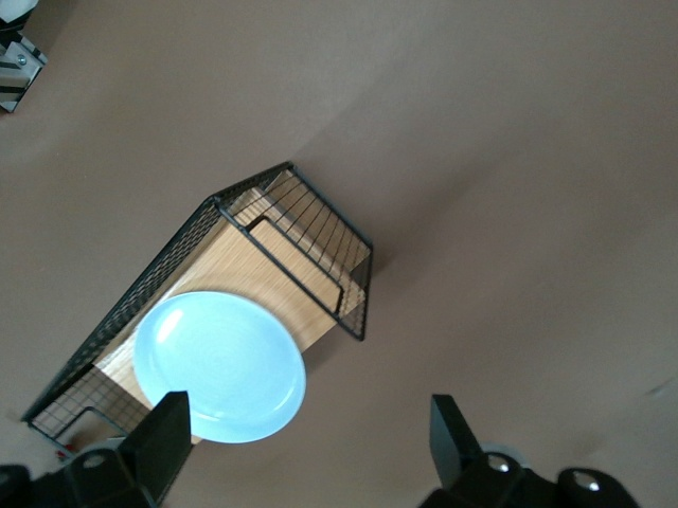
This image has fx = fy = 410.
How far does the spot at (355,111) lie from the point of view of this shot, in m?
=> About 0.497 m.
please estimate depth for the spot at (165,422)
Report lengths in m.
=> About 0.128 m.
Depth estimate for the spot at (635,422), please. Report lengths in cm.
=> About 59.8 cm.
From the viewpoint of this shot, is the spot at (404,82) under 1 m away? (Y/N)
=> Y.
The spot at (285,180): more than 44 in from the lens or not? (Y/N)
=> N.
